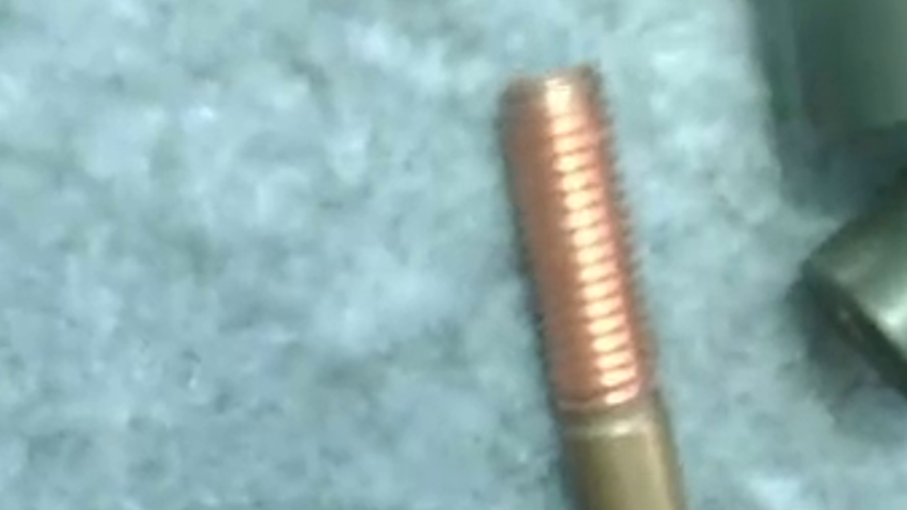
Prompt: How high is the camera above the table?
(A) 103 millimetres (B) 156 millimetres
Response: A

